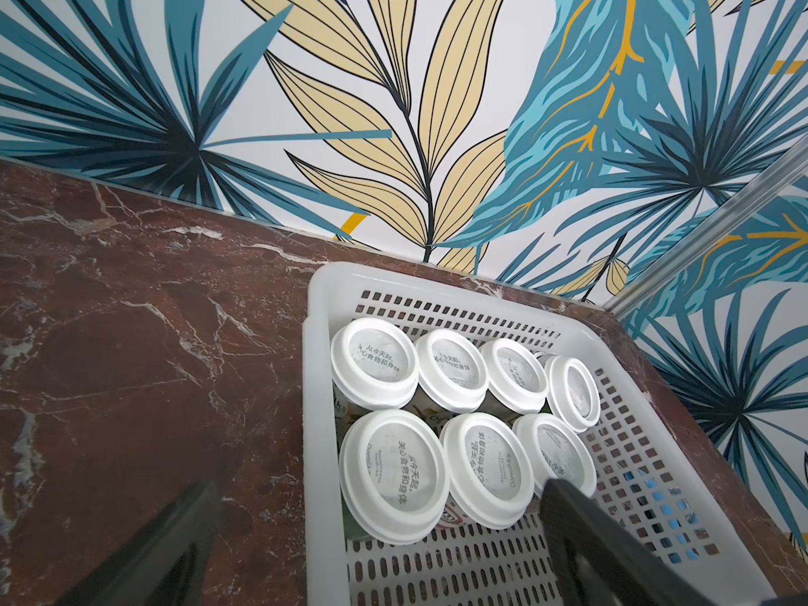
1. Work out how the tool tip must move in its own frame to touch the white perforated plastic basket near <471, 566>.
Right: 7.3 cm, then down: 20.6 cm, then forward: 8.7 cm.
2. Report the distance the yogurt jar near <488, 436> lies ahead of the fingertips along the gripper's heading.
About 12.4 cm.
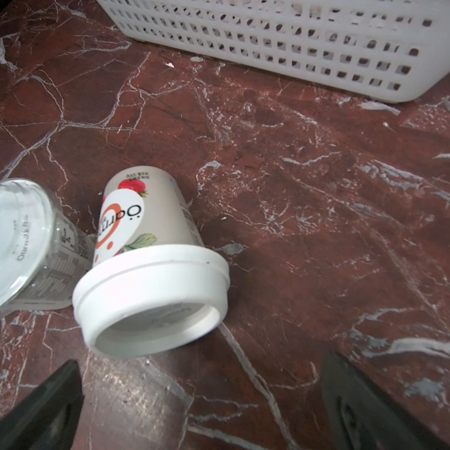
3. Work out how the tool tip must move in its own frame to touch the yogurt jar near <5, 257>.
Left: 9.9 cm, then up: 1.6 cm, then forward: 4.3 cm.
4. Report the distance the white perforated plastic basket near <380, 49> lies ahead of the fingertips along the gripper's heading.
About 10.3 cm.
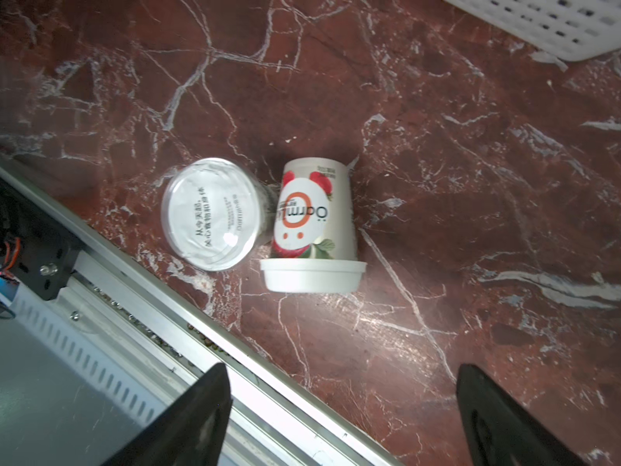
5. Work out how the tool tip must move in its own frame to touch the yogurt jar near <217, 204>.
Left: 8.6 cm, then up: 2.2 cm, then forward: 10.4 cm.
6. Report the distance the white perforated plastic basket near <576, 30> lies ahead of the fingertips along the gripper's heading.
About 11.1 cm.
